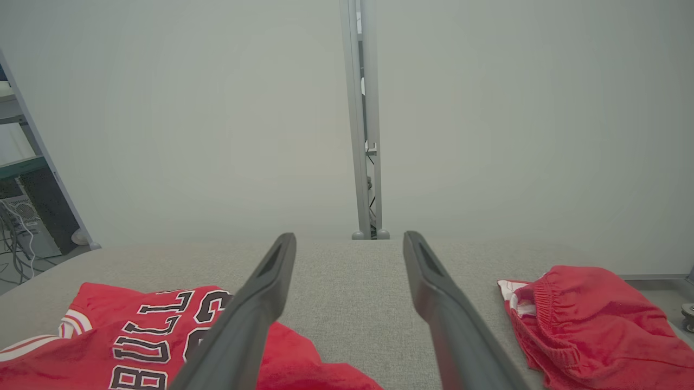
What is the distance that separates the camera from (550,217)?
734mm

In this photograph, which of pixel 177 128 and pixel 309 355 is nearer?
pixel 309 355

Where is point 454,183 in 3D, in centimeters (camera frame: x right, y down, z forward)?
(29.7, -9.0, 73.5)

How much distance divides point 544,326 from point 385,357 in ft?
0.522

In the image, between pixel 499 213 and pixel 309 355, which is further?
pixel 499 213

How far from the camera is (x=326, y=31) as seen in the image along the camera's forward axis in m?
0.620

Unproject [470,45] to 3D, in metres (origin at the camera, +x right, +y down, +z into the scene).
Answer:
(0.281, -0.388, 0.594)

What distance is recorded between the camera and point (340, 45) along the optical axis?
629mm

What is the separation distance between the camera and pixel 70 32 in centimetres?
65.9

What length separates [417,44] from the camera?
2.001 feet

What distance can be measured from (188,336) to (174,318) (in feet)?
0.114

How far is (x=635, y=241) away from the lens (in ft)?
2.380

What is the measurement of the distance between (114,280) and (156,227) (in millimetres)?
510

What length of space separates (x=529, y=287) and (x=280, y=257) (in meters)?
0.310

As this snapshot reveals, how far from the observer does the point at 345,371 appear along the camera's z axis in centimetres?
23.2

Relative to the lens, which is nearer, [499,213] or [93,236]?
[499,213]

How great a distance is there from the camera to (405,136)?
70.1 centimetres

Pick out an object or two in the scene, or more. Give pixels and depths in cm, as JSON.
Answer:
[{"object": "elastic waistband", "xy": [546, 307], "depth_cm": 26.9}]
